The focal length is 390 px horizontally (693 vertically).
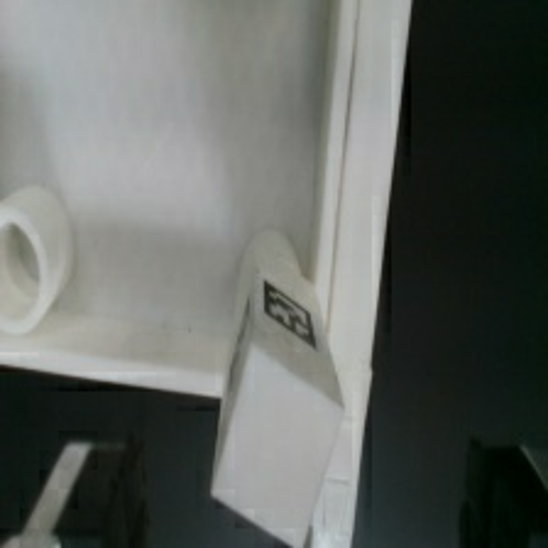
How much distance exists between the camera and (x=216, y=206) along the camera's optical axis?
191 millimetres

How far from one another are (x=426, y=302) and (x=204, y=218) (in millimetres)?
119

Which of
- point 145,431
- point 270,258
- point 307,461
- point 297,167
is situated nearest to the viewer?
point 307,461

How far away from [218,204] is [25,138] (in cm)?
9.1

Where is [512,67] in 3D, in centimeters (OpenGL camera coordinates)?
(11.3, 5.5, -18.7)

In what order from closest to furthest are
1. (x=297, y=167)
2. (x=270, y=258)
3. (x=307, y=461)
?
(x=307, y=461)
(x=270, y=258)
(x=297, y=167)

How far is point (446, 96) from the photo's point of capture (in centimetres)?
18.8

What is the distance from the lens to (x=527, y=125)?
19.2 cm

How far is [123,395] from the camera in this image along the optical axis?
20.9cm

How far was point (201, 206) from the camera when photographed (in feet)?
0.627

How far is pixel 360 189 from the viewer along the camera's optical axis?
16.6cm

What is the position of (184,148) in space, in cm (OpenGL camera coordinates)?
(-4.5, 3.3, -18.6)

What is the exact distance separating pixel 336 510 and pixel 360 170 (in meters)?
0.096

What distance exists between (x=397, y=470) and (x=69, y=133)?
0.654 feet

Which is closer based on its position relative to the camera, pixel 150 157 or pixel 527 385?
pixel 150 157

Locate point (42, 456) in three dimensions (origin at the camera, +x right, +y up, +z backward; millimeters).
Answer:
(-130, -58, -214)

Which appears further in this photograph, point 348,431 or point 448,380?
point 448,380

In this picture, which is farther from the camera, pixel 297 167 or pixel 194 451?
pixel 194 451

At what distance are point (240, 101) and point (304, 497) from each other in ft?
0.354

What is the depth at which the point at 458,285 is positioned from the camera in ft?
0.673

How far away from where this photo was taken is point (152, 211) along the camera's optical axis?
190mm

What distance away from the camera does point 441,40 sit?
18.3 cm

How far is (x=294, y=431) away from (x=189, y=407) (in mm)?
109
